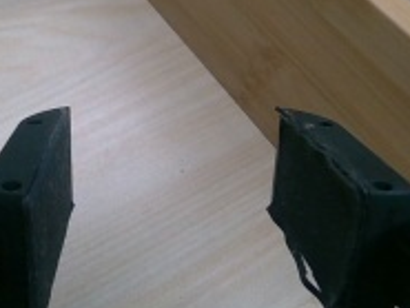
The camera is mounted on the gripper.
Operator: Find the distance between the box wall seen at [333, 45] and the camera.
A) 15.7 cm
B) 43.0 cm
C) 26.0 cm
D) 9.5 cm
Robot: A) 15.7 cm
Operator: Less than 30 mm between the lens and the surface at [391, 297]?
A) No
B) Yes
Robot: A) No
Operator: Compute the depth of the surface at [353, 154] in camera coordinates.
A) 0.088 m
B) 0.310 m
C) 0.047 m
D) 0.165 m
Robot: A) 0.088 m
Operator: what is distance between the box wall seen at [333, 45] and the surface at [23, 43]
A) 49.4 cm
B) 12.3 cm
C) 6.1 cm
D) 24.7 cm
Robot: B) 12.3 cm
